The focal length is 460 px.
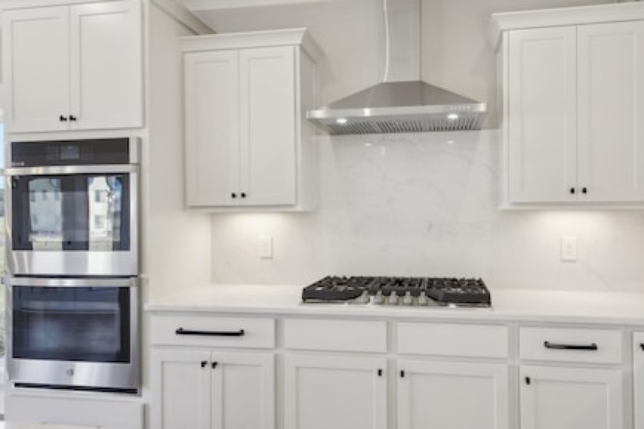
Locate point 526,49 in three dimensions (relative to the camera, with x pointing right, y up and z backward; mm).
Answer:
(1033, 832, -2208)

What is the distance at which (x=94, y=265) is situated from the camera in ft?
8.08

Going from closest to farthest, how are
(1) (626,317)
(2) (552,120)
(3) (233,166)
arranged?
(1) (626,317), (2) (552,120), (3) (233,166)

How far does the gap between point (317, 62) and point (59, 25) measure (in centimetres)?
135

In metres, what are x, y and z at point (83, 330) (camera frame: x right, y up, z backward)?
(-1.18, -0.58, -2.49)

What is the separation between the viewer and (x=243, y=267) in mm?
3007

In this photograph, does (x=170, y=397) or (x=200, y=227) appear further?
(x=200, y=227)

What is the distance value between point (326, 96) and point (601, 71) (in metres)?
1.54

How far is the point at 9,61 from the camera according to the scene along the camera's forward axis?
2594 millimetres

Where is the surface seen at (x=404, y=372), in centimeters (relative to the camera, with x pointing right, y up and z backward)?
(39, -73, -210)

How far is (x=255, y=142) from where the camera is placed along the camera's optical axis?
2.62 m

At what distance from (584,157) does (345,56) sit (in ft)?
4.94

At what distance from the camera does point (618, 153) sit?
2.09 metres

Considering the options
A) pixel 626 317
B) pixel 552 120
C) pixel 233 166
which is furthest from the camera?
pixel 233 166

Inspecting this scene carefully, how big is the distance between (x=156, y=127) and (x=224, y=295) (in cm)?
95

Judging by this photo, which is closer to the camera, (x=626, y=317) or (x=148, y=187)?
(x=626, y=317)

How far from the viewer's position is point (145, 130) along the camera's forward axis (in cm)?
244

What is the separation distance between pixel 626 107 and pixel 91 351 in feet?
9.56

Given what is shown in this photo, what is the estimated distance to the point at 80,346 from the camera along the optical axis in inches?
98.1

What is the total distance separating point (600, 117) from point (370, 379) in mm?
1679

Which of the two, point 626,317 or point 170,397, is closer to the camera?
point 626,317

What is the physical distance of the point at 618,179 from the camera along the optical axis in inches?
82.2

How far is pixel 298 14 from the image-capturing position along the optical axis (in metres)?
2.91
